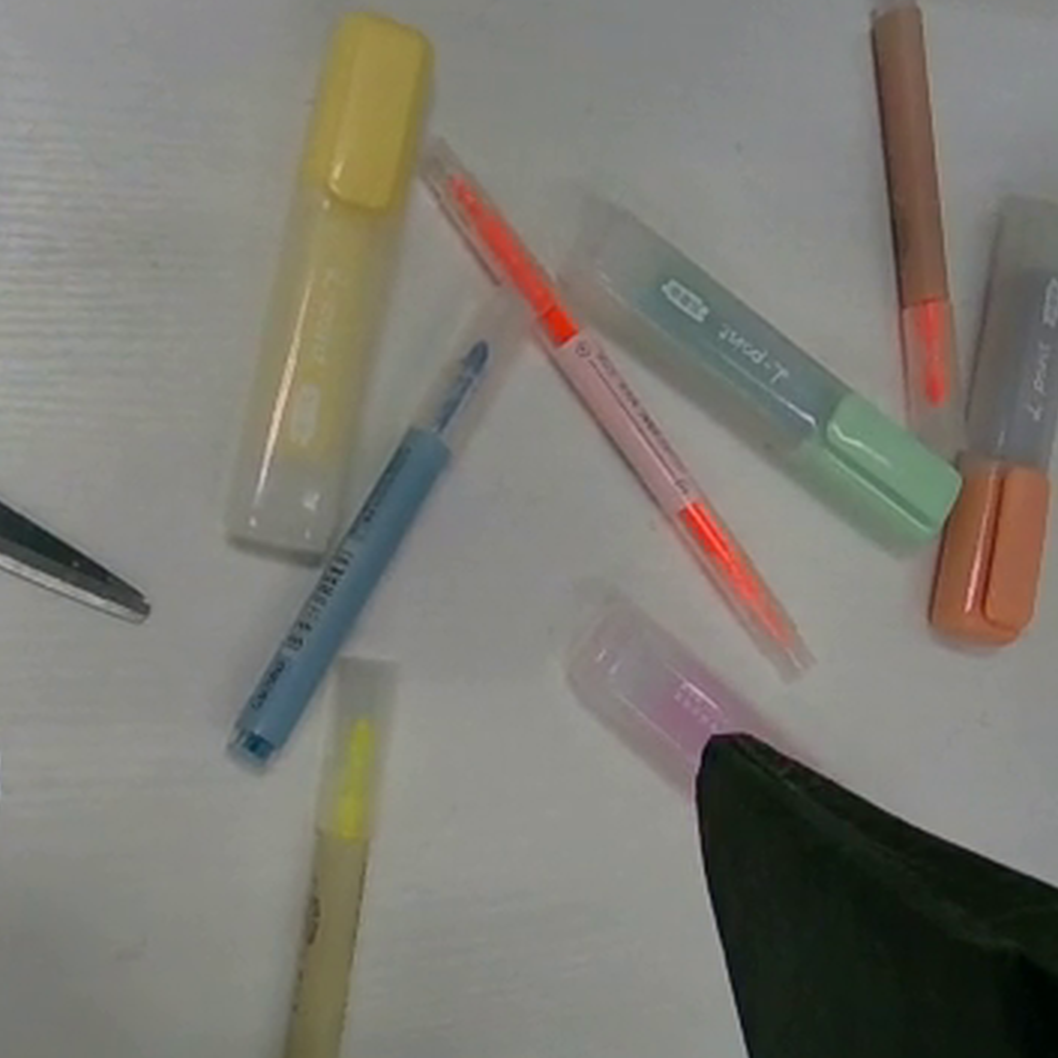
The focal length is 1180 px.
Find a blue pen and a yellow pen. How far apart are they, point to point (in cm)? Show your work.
Blue pen: pixel (448, 412), depth ≈ 26.3 cm
Yellow pen: pixel (370, 112), depth ≈ 24.5 cm
Gap across the image ≈ 6.3 cm
Depth gap = 26.3 - 24.5 = 1.8 cm
Total distance = sqrt(gap across the image^2 + depth gap^2) = sqrt(6.3^2 + 1.8^2) = 6.6 cm
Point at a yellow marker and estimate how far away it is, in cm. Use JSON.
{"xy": [364, 681], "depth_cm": 25.8}
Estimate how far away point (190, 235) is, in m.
0.25
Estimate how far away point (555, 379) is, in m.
0.27
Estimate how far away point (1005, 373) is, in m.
0.30
